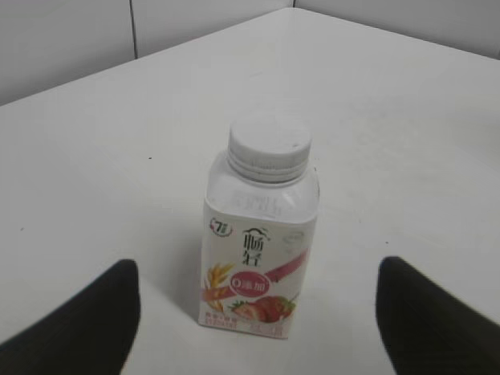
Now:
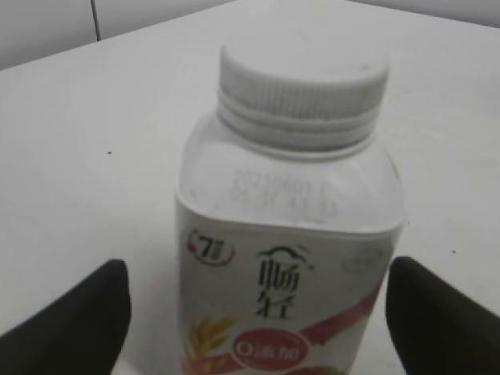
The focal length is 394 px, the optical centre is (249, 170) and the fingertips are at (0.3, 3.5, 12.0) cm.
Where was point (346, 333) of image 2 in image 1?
[289, 276]
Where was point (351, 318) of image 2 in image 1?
[291, 268]
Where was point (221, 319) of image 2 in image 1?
[225, 265]
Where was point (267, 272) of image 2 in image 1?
[248, 241]
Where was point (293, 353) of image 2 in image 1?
[261, 287]
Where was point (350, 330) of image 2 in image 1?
[291, 275]
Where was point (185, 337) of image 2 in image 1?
[205, 276]
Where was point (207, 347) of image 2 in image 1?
[217, 281]
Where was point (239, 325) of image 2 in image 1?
[234, 269]
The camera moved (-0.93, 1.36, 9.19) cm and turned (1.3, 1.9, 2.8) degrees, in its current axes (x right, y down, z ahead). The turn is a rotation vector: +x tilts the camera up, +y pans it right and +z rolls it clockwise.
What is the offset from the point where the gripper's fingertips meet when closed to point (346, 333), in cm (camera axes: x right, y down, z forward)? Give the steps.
In image 1: (289, 276)
Lens distortion: small
With the camera's turn undone = (289, 276) rotated by (-1.3, -1.9, -2.8) degrees = (281, 284)
Shift in x = 281 - 346 = -65 px
Pixels from centre = 281 - 249 = 32 px
Depth = (focal length * move right - pixels from centre * move ahead) / shift = (394 * (-0.93) - 32 * 9.19) / (-65) = (-366.42 - 294.08) / (-65) = -660.5 / (-65) = 10.2 cm
Right of the camera = (x - centre x) * depth / focal length = (346 - 249) * 10.2 / 394 = 2.5 cm
Down from the camera = (y - centre y) * depth / focal length = (333 - 170) * 10.2 / 394 = 4.2 cm
Offset = (right, down, depth) - fingertips = (2.5, 4.2, 10.2) - (0.3, 3.5, 12.0) = (2.2, 0.7, -1.8) cm
Between the fingers? maybe
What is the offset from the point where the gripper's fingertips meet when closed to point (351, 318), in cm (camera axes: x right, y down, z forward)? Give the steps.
In image 1: (291, 268)
Lens distortion: small
With the camera's turn undone = (291, 268) rotated by (-1.3, -1.9, -2.8) degrees = (283, 275)
Shift in x = 283 - 351 = -68 px
Pixels from centre = 283 - 249 = 34 px
Depth = (focal length * move right - pixels from centre * move ahead) / shift = (394 * (-0.93) - 34 * 9.19) / (-68) = (-366.42 - 312.46) / (-68) = -678.88 / (-68) = 10.0 cm
Right of the camera = (x - centre x) * depth / focal length = (351 - 249) * 10.0 / 394 = 2.6 cm
Down from the camera = (y - centre y) * depth / focal length = (318 - 170) * 10.0 / 394 = 3.8 cm
Offset = (right, down, depth) - fingertips = (2.6, 3.8, 10.0) - (0.3, 3.5, 12.0) = (2.3, 0.3, -2.0) cm
Between the fingers? maybe
